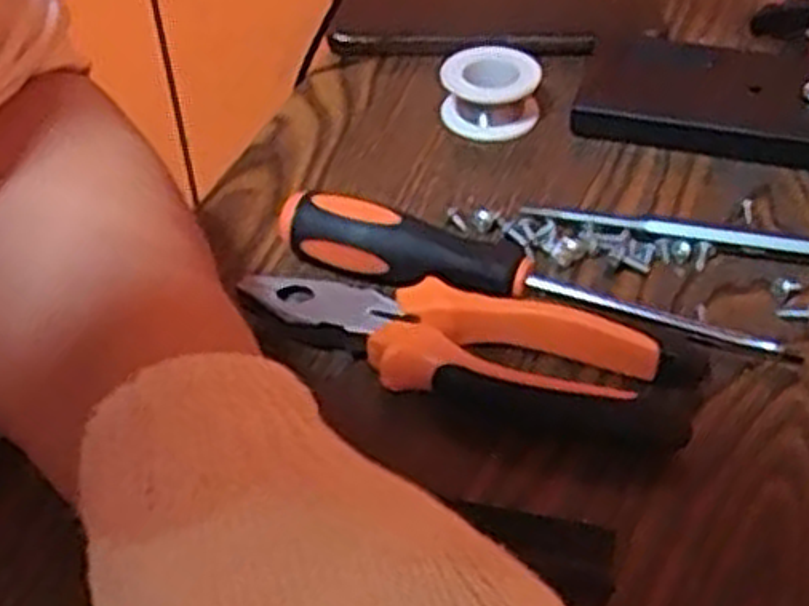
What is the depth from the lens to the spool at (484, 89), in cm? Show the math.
Opposite edges: (439, 81), (542, 81)
Actual size across the view ~ 4.6 cm
Apparent size = 542 - 439 = 103 px
Focal length ~ 1090 px
Distance = focal length * actual size / apparent size = 1090 * 4.6 / 103 = 48.7 cm
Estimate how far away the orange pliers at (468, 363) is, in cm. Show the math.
Opposite edges: (239, 288), (699, 404)
Actual size across the view ~ 16.0 cm
Apparent size = sqrt((699 - 239)**2 + (404 - 288)**2) = 474 px
Distance = focal length * actual size / apparent size = 1090 * 16.0 / 474 = 36.8 cm
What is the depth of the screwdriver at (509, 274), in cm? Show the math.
Opposite edges: (280, 217), (797, 363)
Actual size across the view ~ 19.1 cm
Apparent size = sqrt((797 - 280)**2 + (363 - 217)**2) = 537 px
Distance = focal length * actual size / apparent size = 1090 * 19.1 / 537 = 38.8 cm
